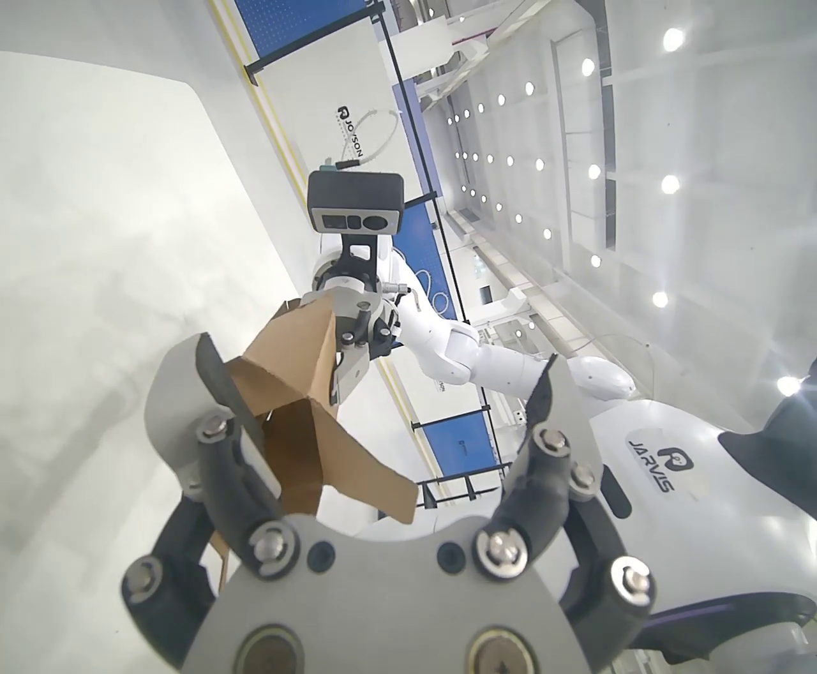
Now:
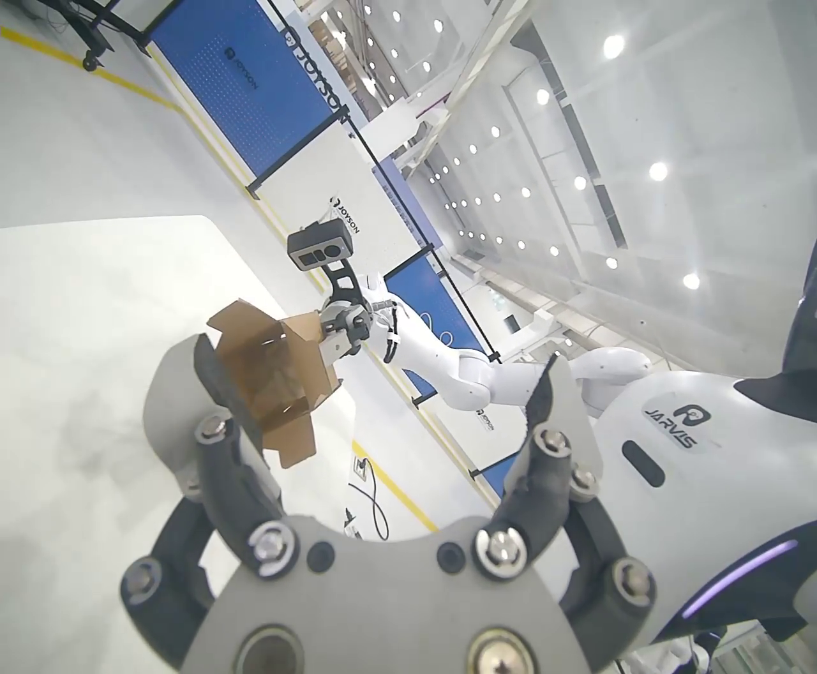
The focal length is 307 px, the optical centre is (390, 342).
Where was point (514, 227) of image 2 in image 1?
[516, 198]
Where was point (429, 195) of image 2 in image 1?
[442, 136]
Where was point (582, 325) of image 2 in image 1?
[549, 312]
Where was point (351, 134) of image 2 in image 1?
[380, 38]
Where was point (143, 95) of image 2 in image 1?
out of view
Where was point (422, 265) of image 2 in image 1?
[419, 211]
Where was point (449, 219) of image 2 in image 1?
[456, 169]
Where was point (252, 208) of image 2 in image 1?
[248, 95]
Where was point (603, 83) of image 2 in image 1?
[652, 74]
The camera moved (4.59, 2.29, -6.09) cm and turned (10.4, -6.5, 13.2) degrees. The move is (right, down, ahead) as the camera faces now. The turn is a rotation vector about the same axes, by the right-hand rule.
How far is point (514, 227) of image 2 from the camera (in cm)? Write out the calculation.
In image 1: (516, 198)
Lens distortion: small
Corrected for the turn = (516, 198) rotated by (-10.4, 6.5, -13.2) degrees = (518, 229)
Parallax in x = 518 − 514 = 4 px, too small to triangulate
Estimated depth ≈ 639.7 cm
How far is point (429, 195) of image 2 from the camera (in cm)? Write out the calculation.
In image 1: (442, 136)
Lens distortion: small
Corrected for the turn = (442, 136) rotated by (-10.4, 6.5, -13.2) degrees = (433, 196)
Parallax in x = 433 − 429 = 4 px, too small to triangulate
Estimated depth ≈ 673.6 cm
